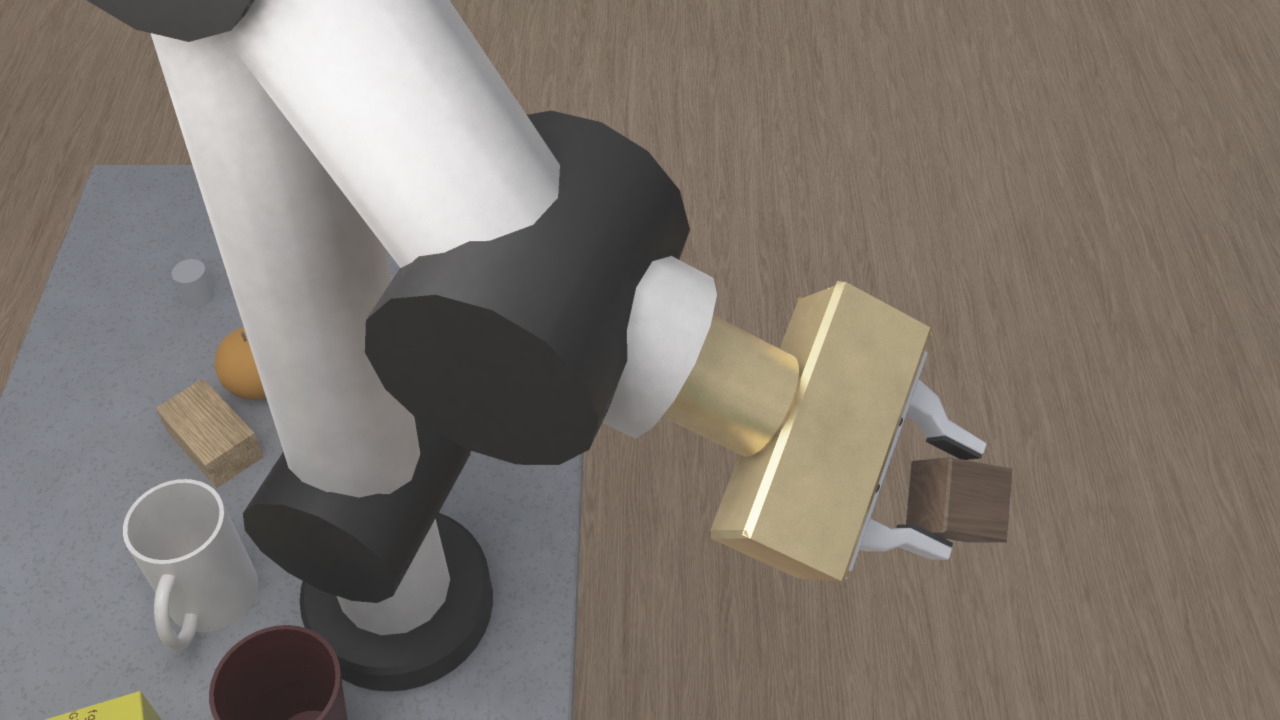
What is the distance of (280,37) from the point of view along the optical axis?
0.476m

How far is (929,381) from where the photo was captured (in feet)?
6.947

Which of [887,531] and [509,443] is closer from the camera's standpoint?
[509,443]

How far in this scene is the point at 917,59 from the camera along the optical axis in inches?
104.21

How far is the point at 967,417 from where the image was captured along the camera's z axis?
6.794ft

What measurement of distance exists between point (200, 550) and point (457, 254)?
0.477 m

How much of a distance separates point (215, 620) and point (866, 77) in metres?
1.989

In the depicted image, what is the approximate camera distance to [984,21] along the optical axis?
2.726 meters

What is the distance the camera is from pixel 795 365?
58.4cm

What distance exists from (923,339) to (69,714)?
0.596 m

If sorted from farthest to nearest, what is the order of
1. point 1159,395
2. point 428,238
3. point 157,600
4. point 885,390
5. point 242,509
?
1. point 1159,395
2. point 242,509
3. point 157,600
4. point 885,390
5. point 428,238

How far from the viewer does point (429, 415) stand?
56.6 cm

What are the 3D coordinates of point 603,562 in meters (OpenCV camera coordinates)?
(-0.054, 0.302, 1.907)

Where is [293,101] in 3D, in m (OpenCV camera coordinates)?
(-0.134, -0.100, 0.494)

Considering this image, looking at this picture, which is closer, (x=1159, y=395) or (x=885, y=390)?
(x=885, y=390)

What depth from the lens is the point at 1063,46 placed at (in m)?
2.671

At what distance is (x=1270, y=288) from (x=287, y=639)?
195.7 centimetres

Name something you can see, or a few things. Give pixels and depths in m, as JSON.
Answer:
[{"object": "block", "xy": [960, 499], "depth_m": 0.606}]
